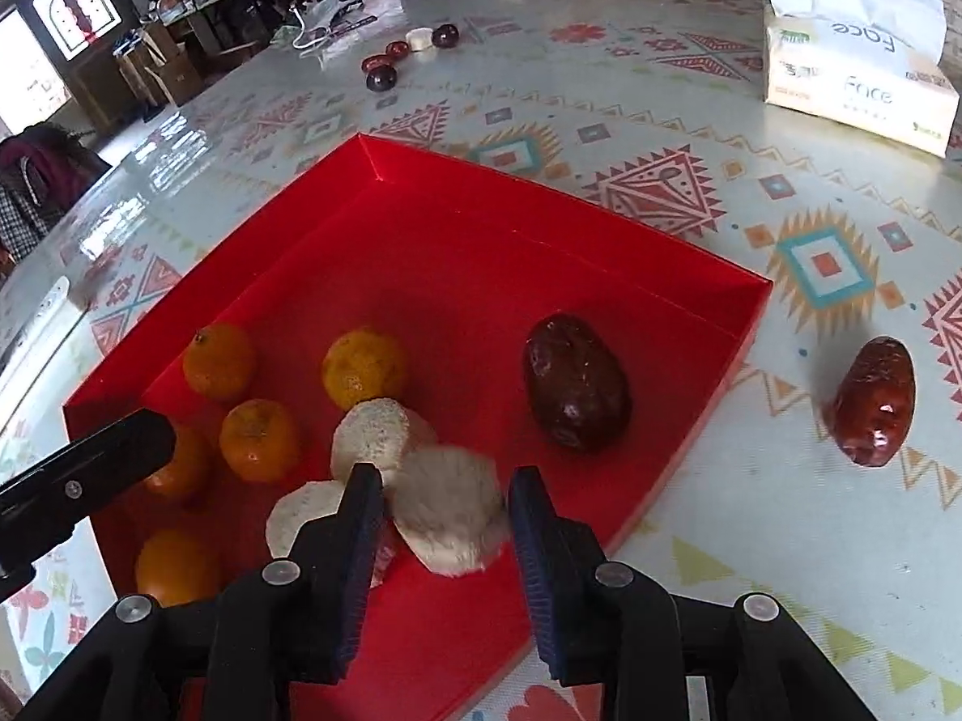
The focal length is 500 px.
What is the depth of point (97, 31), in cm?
306.0
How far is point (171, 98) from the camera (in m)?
3.370
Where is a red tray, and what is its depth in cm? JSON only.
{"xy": [417, 180], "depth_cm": 26.1}
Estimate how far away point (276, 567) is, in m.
0.077
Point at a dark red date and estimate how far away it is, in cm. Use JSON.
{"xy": [575, 383], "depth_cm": 14.8}
